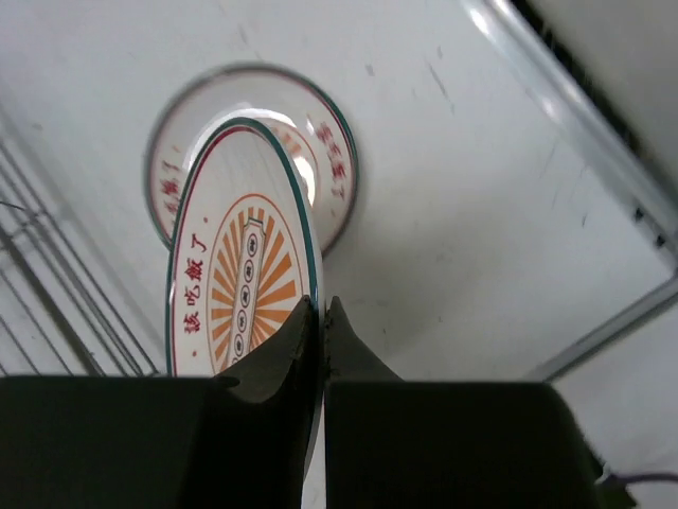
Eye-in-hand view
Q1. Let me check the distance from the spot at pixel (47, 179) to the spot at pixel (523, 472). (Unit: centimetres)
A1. Close to 51.3 cm.

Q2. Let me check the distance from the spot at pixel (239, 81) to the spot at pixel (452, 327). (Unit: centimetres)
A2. Close to 30.2 cm.

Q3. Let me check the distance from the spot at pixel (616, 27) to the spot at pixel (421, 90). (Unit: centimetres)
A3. Close to 15.5 cm.

